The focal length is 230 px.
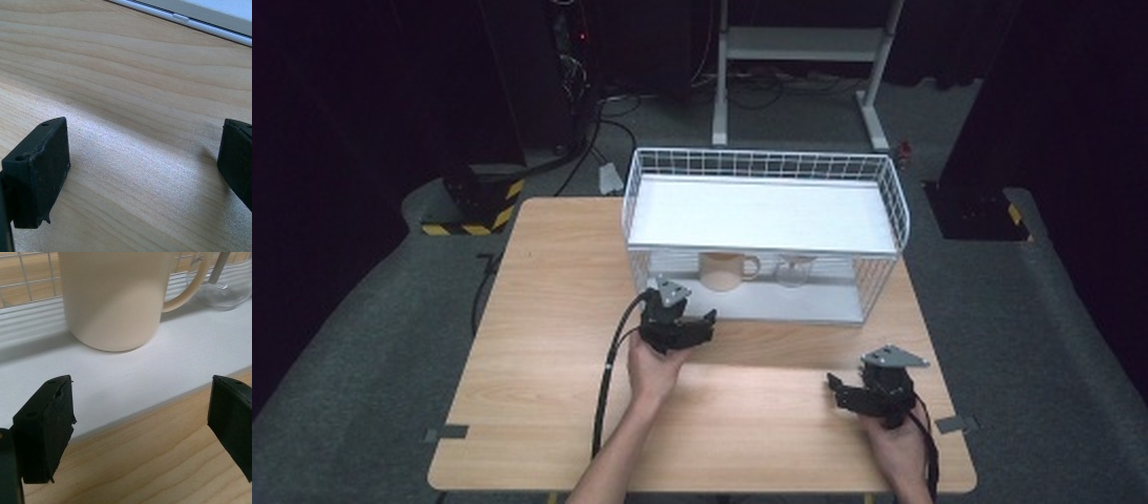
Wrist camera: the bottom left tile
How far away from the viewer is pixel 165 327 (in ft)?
0.73

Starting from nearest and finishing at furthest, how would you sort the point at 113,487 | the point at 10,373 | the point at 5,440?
the point at 5,440 → the point at 113,487 → the point at 10,373

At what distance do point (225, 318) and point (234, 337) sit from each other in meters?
0.03

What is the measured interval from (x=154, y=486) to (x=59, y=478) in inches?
2.47

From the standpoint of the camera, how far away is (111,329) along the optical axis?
17.5cm

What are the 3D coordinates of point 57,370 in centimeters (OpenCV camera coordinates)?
(-5.5, -0.6, 17.9)

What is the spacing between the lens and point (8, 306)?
0.760ft

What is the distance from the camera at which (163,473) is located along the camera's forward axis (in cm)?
15.6

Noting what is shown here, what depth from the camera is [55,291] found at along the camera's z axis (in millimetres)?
240

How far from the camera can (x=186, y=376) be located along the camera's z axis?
0.621ft

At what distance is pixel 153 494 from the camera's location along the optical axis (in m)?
0.15

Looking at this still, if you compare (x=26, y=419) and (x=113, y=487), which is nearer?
(x=26, y=419)

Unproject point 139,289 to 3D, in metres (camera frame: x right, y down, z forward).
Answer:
(0.009, -0.060, 0.153)

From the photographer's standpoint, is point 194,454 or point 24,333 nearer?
point 194,454

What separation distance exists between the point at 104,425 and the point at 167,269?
11.7 cm

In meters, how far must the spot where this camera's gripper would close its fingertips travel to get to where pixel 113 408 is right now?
0.06

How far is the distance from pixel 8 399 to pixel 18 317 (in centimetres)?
9.0

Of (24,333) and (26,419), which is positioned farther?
(24,333)

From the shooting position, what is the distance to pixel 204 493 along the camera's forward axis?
0.15 metres

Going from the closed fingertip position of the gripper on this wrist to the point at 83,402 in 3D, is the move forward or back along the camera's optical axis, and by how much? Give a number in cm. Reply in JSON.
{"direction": "forward", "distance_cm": 5.1}

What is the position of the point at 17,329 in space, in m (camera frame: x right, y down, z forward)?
(-0.098, -0.044, 0.201)

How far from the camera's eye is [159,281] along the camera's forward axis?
0.524 feet

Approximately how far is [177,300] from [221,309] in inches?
2.91

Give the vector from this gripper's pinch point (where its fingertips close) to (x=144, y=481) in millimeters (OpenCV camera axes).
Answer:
(6, 61, 37)

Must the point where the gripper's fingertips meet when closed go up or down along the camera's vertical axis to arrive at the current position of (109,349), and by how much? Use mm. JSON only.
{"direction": "up", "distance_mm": 32}

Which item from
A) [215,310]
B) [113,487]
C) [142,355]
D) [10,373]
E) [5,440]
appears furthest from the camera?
[215,310]

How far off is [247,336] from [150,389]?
121 millimetres
